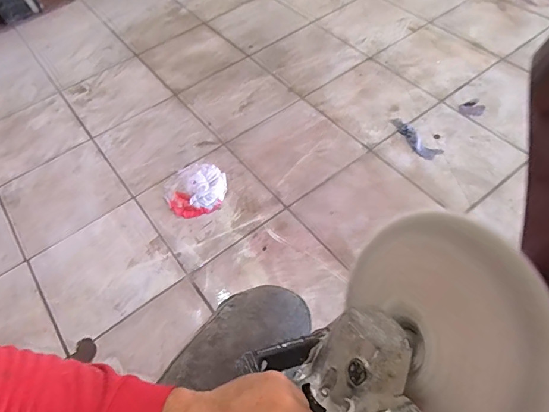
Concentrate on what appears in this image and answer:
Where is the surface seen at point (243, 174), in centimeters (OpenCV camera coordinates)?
(-8.6, -8.6, 108.4)

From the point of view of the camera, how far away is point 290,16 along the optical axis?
4.874 ft

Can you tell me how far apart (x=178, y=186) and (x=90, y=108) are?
0.488m

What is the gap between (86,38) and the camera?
4.928 feet

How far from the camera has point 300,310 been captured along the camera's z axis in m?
0.580

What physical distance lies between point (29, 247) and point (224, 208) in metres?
0.500

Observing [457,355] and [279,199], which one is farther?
[279,199]

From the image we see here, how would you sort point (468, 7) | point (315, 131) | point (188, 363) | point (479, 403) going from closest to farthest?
point (479, 403) → point (188, 363) → point (315, 131) → point (468, 7)

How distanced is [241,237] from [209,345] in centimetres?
45.2

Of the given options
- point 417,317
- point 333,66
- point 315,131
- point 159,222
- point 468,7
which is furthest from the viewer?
point 468,7

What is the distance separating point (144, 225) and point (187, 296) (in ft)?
0.751

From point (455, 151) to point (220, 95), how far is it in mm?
725

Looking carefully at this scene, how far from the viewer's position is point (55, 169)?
3.728 feet

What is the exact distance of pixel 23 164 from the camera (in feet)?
3.785

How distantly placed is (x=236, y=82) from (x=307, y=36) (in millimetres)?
346

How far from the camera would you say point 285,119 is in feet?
3.906

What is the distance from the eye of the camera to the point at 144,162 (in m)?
1.129

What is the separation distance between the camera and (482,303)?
0.317 m

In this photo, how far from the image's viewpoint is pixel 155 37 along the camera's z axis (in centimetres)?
148.3

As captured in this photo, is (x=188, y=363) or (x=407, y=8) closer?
(x=188, y=363)

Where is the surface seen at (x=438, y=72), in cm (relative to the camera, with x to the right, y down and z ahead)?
(52.0, -42.3, 124.3)

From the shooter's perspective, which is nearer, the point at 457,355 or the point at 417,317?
the point at 457,355

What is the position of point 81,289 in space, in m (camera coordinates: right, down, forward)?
(-0.450, 0.194, 0.911)
